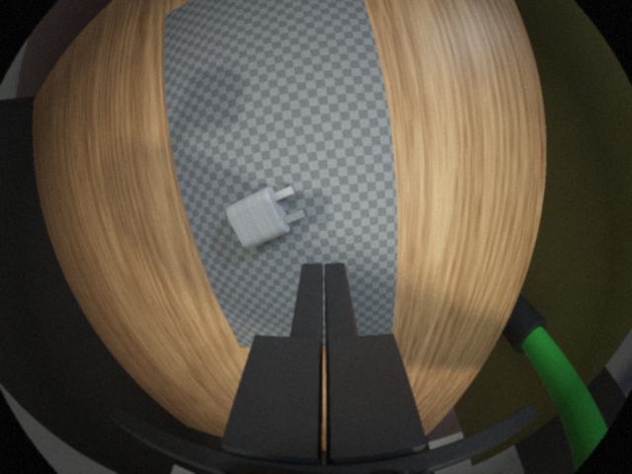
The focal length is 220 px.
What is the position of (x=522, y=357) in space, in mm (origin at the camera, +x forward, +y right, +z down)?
(301, 510, 298)

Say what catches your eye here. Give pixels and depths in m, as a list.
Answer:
- plug [262,216]: 0.175 m

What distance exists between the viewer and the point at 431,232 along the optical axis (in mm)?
200

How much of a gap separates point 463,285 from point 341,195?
0.629ft

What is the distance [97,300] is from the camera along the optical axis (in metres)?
0.292

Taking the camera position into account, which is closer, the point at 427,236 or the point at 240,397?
the point at 240,397

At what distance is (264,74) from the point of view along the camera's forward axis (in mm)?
151

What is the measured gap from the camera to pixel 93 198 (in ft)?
0.668

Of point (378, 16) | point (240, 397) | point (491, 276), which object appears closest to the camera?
point (240, 397)

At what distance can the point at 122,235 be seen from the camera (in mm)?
222

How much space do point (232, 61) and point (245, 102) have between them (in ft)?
0.155

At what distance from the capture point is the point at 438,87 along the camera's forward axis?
0.479 ft

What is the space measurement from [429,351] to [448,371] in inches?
4.28

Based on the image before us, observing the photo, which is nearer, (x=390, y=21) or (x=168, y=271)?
(x=390, y=21)

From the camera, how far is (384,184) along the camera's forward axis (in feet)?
0.602

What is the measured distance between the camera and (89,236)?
22.9 cm

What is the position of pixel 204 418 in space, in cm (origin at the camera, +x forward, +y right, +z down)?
(46.5, -35.9, 58.6)

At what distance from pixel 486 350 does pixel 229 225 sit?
46.2cm
